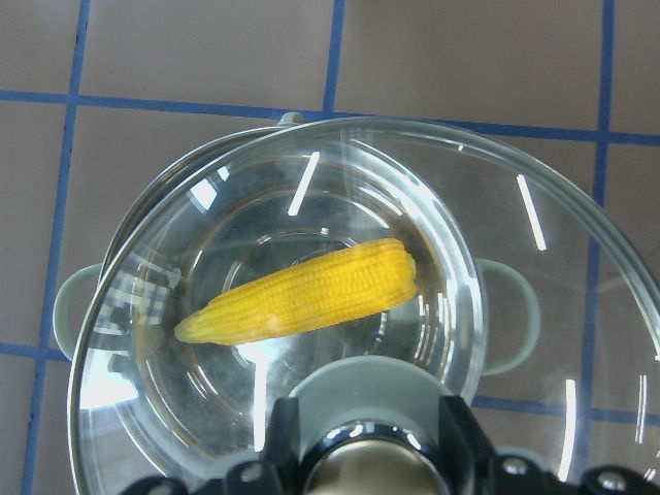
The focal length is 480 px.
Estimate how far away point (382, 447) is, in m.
0.132
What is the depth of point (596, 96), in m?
0.418
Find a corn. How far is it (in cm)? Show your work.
Position in the image: (361, 281)
Endpoints: (285, 269), (304, 331)
Size in the image = sqrt((304 - 285)**2 + (331 - 269)**2) = 65 px
Actual size ~ 4.3 cm
Depth = focal length * actual size / size in the image = 480 * 4.3 / 65 = 31.8 cm
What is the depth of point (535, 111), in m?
0.420
